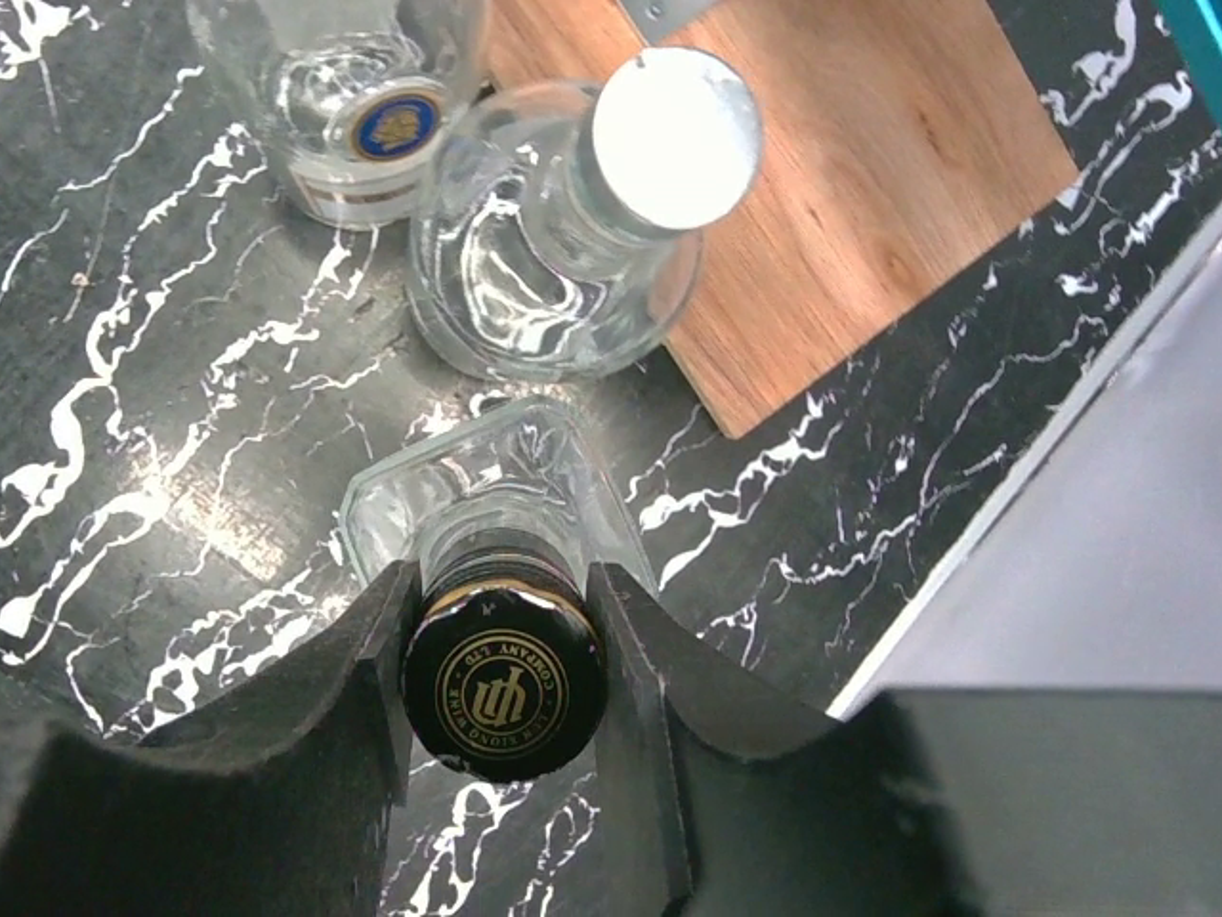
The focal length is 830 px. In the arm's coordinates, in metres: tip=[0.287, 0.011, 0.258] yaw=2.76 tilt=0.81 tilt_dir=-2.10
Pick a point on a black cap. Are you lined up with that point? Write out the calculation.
Black cap: at (503, 679)
Spot straight below the gripper: (508, 572)
Offset right in the image ≈ -0.006 m
Offset up in the image ≈ -0.009 m
Image right, in the arm's axes = (cos(yaw), sin(yaw)) = (cos(2.76), sin(2.76)) = (-0.928, 0.372)
Image up, in the arm's axes = (-sin(yaw), cos(yaw)) = (-0.372, -0.928)
Move = offset right · image right + offset up · image up = -0.006 · (-0.928, 0.372) + (-0.009) · (-0.372, -0.928) = (0.009, 0.006) m
Goal = tip + move = (0.287, 0.011) + (0.009, 0.006) = (0.296, 0.017) m
Length of the move = √(0.009² + 0.006²) = 0.011 m
Lined up (within 0.02 m)? 0.011 < 0.02, so yes
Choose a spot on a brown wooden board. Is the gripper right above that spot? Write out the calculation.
Brown wooden board: at (919, 157)
Spot straight below the gripper: (508, 572)
Offset right in the image ≈ 0.235 m
Offset up in the image ≈ 0.147 m
Image right, in the arm's axes = (cos(yaw), sin(yaw)) = (cos(2.76), sin(2.76)) = (-0.928, 0.372)
Image up, in the arm's axes = (-sin(yaw), cos(yaw)) = (-0.372, -0.928)
Move = offset right · image right + offset up · image up = 0.235 · (-0.928, 0.372) + 0.147 · (-0.372, -0.928) = (-0.273, -0.049) m
Goal = tip + move = (0.287, 0.011) + (-0.273, -0.049) = (0.014, -0.038) m
Length of the move = √((-0.273)² + (-0.049)²) = 0.277 m
Lined up (within 0.02 m)? 0.277 ≥ 0.02, so no
